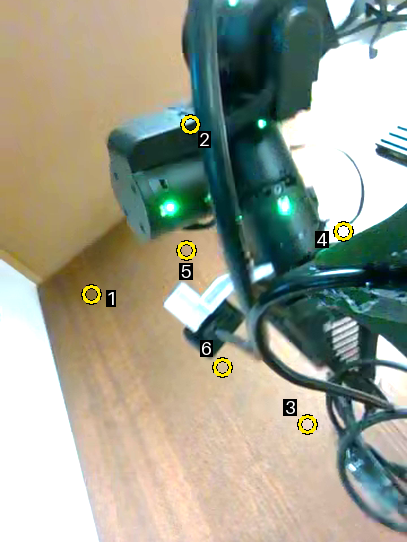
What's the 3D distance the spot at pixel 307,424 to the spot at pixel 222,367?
Best guess: 15.1 cm.
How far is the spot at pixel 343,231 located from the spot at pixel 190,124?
About 47.8 cm, straight-line.
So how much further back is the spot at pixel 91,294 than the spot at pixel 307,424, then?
Something like 34.1 cm.
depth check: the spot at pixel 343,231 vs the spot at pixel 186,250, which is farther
the spot at pixel 186,250
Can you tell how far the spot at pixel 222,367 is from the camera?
The camera is 56.6 cm from the spot at pixel 222,367.
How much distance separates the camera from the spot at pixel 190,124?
Roughly 20.7 cm from the viewpoint.
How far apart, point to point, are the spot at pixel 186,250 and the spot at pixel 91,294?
Just about 23.7 cm.
